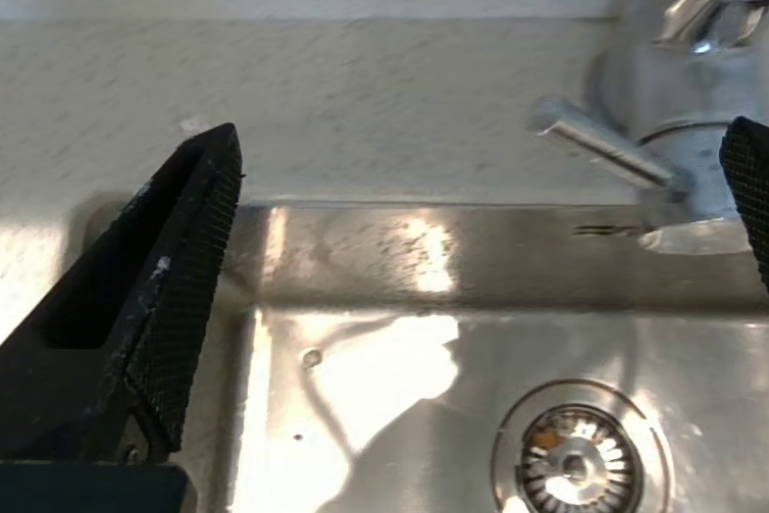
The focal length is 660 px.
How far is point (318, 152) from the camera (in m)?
0.328
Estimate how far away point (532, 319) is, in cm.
50.6
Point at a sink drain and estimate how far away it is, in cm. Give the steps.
Position in the image: (578, 465)
Endpoints: (494, 452), (663, 452)
Size in pixels = 663 - 494 = 169 px
True size ≈ 12.1 cm
Distance from the camera = focal length × true size / size in pixels = 660 × 12.1 / 169 = 47.3 cm
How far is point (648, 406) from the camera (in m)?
0.482
